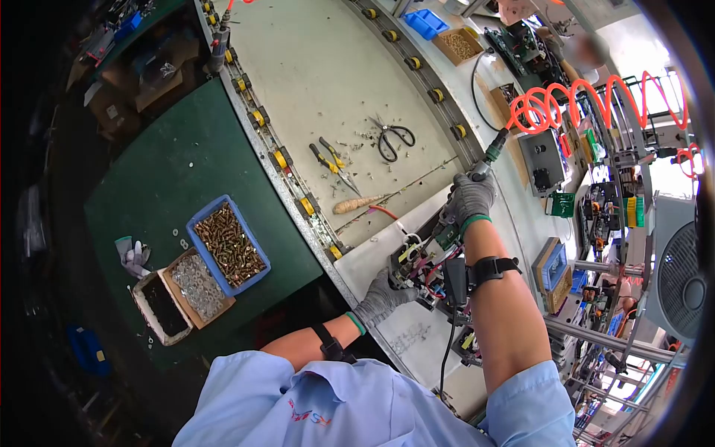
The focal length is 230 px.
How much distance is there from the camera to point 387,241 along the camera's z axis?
59.0cm

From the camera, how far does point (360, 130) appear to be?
0.64 m

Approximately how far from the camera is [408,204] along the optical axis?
68.2cm

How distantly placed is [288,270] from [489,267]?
0.43 m

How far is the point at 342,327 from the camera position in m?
0.39

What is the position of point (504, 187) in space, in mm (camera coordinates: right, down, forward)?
(490, -129, 692)

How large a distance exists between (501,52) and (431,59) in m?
0.49

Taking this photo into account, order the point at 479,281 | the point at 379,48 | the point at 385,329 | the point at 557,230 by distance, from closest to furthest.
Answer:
the point at 479,281 → the point at 385,329 → the point at 379,48 → the point at 557,230

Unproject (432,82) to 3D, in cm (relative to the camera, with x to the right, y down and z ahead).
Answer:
(23.5, -49.4, 66.5)

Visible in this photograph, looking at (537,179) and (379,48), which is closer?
(379,48)

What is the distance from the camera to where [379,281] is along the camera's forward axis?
0.47 metres

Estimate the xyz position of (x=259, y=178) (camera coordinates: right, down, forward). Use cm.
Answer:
(-25.4, -10.9, 49.7)

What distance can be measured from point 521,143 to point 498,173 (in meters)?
0.23

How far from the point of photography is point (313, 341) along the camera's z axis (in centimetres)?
35.2

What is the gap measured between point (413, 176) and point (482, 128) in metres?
0.32

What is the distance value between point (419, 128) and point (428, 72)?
23.2 centimetres

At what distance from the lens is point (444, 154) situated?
2.359ft

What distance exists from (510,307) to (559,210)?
0.84 metres

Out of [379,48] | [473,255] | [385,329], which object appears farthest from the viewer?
[379,48]

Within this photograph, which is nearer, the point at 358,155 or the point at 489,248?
the point at 489,248

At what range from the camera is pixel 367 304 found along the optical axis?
429 mm

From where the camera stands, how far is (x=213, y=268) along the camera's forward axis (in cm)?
42.3

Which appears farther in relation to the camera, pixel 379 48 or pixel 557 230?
pixel 557 230
